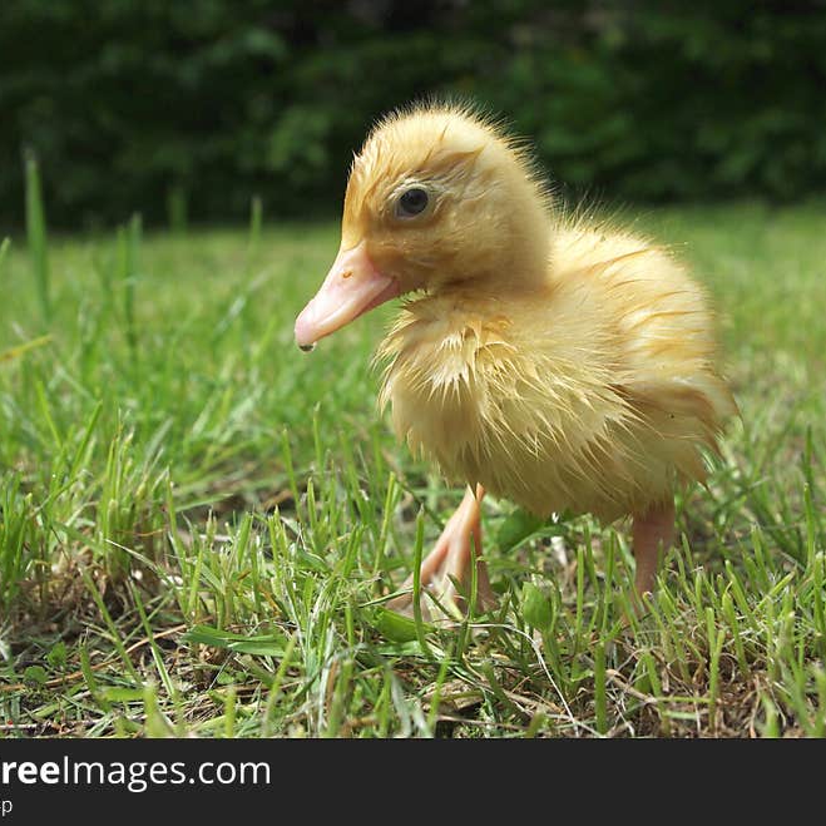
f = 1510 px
Estimate depth: the duckling located at (520, 341). A rough figure will do.
=> 31 cm
Is the distance from the camera to the point at (459, 710) smaller than the distance from the camera to the point at (172, 406)? Write 1 for yes and 0 for no.
=> 1
Find the depth of the point at (384, 252). A rough figure will do.
=> 31 cm
Estimate the distance between the camera and the point at (425, 646). A rough figure will do.
=> 30 cm
